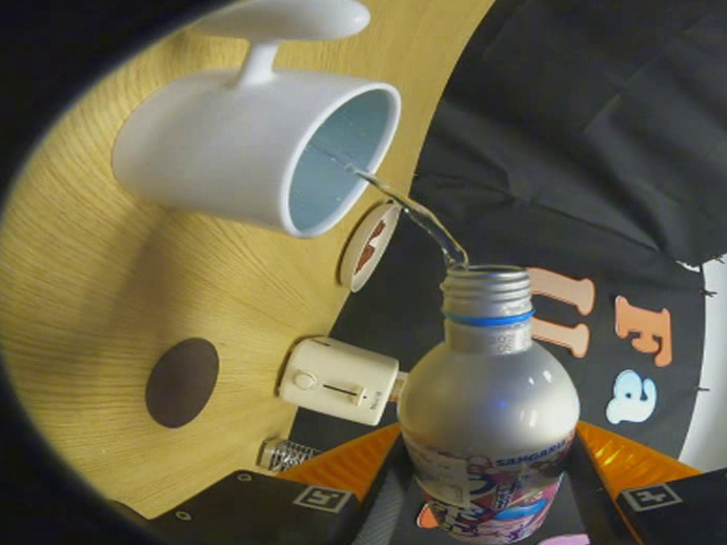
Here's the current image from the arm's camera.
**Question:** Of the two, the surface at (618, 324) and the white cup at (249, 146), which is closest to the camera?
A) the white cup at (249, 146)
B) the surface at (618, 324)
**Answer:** A)

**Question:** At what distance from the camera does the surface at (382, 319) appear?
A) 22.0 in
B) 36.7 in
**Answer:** B)

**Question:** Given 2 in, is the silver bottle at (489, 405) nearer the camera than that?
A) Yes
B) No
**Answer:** B)

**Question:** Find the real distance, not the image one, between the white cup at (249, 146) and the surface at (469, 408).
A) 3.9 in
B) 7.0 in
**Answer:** A)

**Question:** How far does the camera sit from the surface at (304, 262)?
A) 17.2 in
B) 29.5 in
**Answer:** A)

